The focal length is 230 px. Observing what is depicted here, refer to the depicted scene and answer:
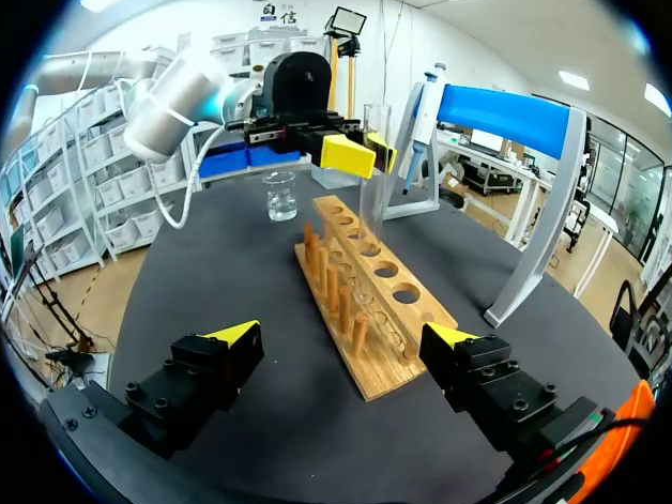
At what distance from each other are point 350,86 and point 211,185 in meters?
1.550

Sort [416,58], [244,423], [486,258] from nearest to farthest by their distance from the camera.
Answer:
[244,423]
[486,258]
[416,58]

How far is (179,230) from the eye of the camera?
16.42 inches

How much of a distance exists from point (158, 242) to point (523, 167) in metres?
2.171

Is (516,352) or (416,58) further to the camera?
(416,58)

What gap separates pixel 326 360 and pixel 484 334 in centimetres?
18.4

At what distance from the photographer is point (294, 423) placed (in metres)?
0.152

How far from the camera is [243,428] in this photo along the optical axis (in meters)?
0.142

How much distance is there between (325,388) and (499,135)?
0.341m

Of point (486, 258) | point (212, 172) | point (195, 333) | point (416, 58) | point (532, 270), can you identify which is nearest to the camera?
point (532, 270)

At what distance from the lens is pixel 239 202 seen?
20.31 inches

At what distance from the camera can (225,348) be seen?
0.072m

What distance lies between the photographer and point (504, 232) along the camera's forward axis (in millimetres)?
1865

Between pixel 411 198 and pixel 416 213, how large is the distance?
8.4 centimetres

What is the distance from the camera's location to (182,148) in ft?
4.320

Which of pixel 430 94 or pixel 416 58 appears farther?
pixel 416 58

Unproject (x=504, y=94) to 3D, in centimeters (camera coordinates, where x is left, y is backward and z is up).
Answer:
(-21.2, -17.1, 19.8)

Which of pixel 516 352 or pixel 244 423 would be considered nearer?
pixel 244 423

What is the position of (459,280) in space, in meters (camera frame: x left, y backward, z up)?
(-0.177, -0.289, -0.043)

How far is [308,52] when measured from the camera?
6.13 inches

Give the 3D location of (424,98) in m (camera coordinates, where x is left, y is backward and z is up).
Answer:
(-0.130, -0.260, 0.226)

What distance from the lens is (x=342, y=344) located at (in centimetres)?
20.7

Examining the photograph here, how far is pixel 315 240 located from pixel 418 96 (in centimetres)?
30.4
